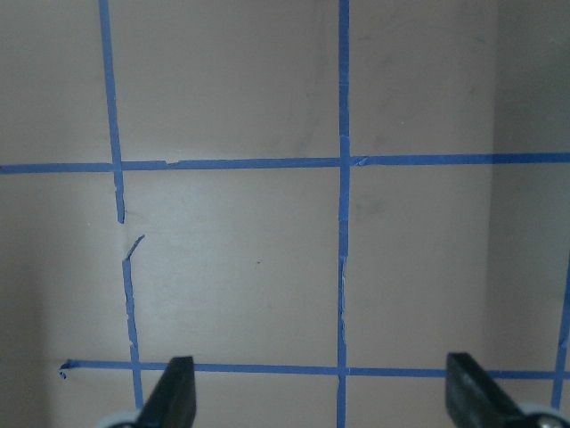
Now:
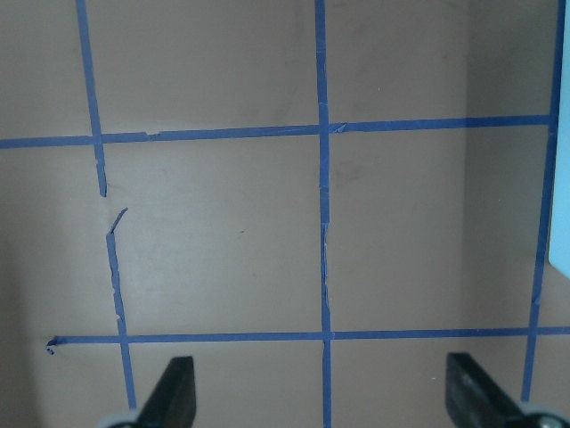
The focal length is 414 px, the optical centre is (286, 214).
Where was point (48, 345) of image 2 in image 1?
[61, 368]
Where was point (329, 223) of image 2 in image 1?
[347, 256]
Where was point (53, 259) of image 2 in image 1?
[70, 283]
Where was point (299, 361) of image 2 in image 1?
[313, 396]
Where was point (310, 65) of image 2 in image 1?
[332, 97]
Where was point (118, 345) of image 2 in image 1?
[130, 371]
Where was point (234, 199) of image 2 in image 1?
[252, 229]
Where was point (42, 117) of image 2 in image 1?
[64, 143]
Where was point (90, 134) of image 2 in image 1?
[110, 161]
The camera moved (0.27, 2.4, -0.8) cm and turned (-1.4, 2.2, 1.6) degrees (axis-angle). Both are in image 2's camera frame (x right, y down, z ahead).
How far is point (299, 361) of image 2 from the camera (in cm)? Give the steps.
In image 1: (313, 396)
Lens distortion: small
Without the rotation = (313, 396) rotated by (1.4, -2.2, -1.6) degrees = (302, 383)
Disparity in y = 383 - 361 = 22 px
Pixels from centre = 383 - 214 = 169 px
Depth = (focal length * move down - pixels from centre * move ahead) / disparity = (414 * 2.4 - 169 * (-0.8)) / 22 = (993.6 - (-135.2)) / 22 = 1128.8 / 22 = 51.3 cm
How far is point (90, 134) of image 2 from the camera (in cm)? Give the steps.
In image 1: (110, 161)
Lens distortion: small
Without the rotation = (110, 161) rotated by (1.4, -2.2, -1.6) degrees = (89, 155)
Disparity in y = 155 - 134 = 21 px
Pixels from centre = 155 - 214 = -59 px
Depth = (focal length * move down - pixels from centre * move ahead) / disparity = (414 * 2.4 - (-59) * (-0.8)) / 21 = (993.6 - 47.2) / 21 = 946.4 / 21 = 45.1 cm
